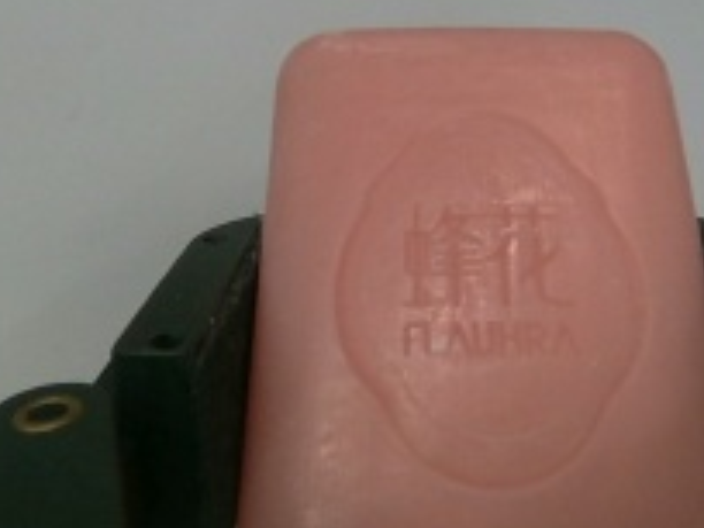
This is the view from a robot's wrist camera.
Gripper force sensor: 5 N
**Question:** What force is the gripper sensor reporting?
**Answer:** The gripper force sensor reports 5 N.

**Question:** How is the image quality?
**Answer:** The image is rather dim, soft and slightly grainy.

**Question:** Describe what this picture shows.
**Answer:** A pink bar of soap with an embossed emblem is seen up close in front of dark green gripper parts, against a plain grey background.

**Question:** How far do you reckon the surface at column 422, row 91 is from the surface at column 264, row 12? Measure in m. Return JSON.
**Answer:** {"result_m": 0.157}

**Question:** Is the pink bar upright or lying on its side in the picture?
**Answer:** Upright in the picture

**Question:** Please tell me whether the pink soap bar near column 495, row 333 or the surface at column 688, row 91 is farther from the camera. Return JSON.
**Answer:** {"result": "surface at column 688, row 91"}

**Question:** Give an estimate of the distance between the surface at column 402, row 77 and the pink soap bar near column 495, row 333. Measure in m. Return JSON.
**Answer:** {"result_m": 0.034}

